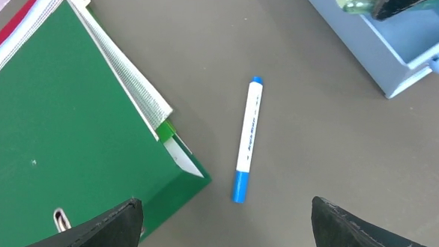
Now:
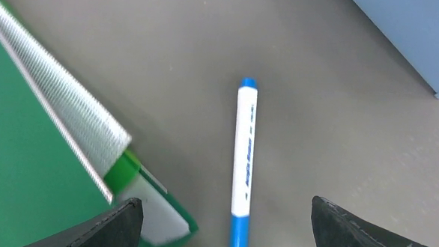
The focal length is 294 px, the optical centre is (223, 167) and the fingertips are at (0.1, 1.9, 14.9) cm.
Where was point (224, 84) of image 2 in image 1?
[239, 79]
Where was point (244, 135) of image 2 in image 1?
[250, 115]
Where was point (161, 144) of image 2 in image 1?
[191, 119]
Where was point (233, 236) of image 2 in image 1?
[235, 186]
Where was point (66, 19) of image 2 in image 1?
[135, 31]
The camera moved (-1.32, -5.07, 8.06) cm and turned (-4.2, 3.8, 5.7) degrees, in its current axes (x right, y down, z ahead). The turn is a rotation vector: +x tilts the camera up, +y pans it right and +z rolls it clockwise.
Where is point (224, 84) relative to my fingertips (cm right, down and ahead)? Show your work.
Match in image 1: (239, 79)
Lens distortion: small
With the camera's turn undone = (239, 79) rotated by (4.2, -3.8, -5.7) degrees = (210, 55)
Parallax in y = 55 − 84 = -29 px
Pixels from centre = 55 − 167 = -112 px
Depth = (focal length × move down − pixels from centre × move ahead) ÷ parallax = (294 × (-5.07) − (-112) × 8.06) ÷ (-29) = (-1490.58 − (-902.72)) ÷ (-29) = -587.86 ÷ (-29) = 20.3 cm
Right of the camera = (x − centre x) × depth ÷ focal length = (224 − 223) × 20.3 ÷ 294 = 0.1 cm
Down from the camera = (y − centre y) × depth ÷ focal length = (84 − 167) × 20.3 ÷ 294 = -5.7 cm
Offset = (right, down, depth) − fingertips = (0.1, -5.7, 20.3) − (0.1, 1.9, 14.9) = (0.0, -7.6, 5.4) cm
If I closed now, would that point be between the fingertips? no
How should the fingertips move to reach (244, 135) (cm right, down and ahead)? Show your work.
Match in image 1: (250, 115)
Lens distortion: small
With the camera's turn undone = (250, 115) rotated by (4.2, -3.8, -5.7) degrees = (224, 91)
Parallax in y = 91 − 135 = -44 px
Pixels from centre = 91 − 167 = -76 px
Depth = (focal length × move down − pixels from centre × move ahead) ÷ parallax = (294 × (-5.07) − (-76) × 8.06) ÷ (-44) = (-1490.58 − (-612.56)) ÷ (-44) = -878.02 ÷ (-44) = 20.0 cm
Right of the camera = (x − centre x) × depth ÷ focal length = (244 − 223) × 20.0 ÷ 294 = 1.4 cm
Down from the camera = (y − centre y) × depth ÷ focal length = (135 − 167) × 20.0 ÷ 294 = -2.2 cm
Offset = (right, down, depth) − fingertips = (1.4, -2.2, 20.0) − (0.1, 1.9, 14.9) = (1.3, -4.1, 5.1) cm
If I closed now, would that point be between the fingertips? no
